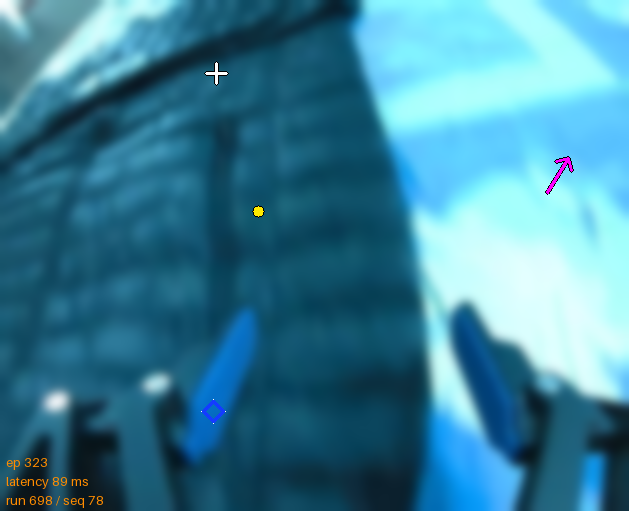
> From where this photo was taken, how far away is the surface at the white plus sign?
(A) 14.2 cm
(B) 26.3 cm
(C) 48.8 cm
B
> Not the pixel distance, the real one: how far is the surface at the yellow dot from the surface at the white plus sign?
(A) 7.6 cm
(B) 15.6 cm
B
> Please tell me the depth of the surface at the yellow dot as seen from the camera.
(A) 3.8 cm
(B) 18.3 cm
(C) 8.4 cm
B
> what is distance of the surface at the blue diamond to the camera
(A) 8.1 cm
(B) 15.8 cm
A
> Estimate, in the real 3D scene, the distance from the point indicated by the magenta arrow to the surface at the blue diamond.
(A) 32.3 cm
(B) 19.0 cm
B
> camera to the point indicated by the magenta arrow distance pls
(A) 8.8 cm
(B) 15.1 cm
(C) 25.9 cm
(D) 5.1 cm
B
